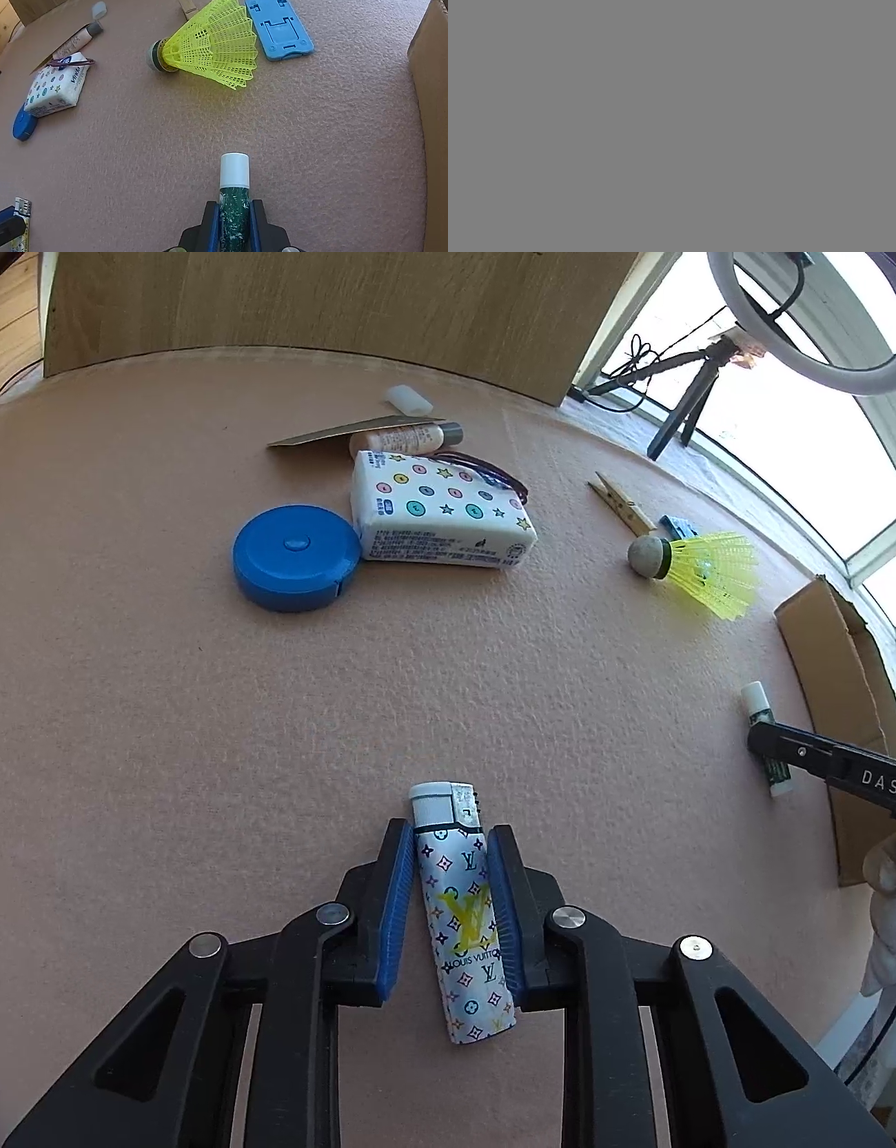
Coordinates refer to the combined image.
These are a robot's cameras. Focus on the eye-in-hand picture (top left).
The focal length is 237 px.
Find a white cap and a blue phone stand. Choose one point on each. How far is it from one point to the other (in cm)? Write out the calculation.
White cap: at (235, 171), depth ≈ 11.9 cm
Blue phone stand: at (280, 25), depth ≈ 16.2 cm
Gap across the image ≈ 11.2 cm
Depth gap = 16.2 - 11.9 = 4.3 cm
Distance = √(gap across the image² + depth gap²) = √(11.2² + 4.3²) = 12.0 cm
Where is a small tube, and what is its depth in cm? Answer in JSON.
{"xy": [77, 40], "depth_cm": 21.0}
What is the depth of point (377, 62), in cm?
14.2
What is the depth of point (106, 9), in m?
0.248
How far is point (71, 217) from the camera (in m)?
0.146
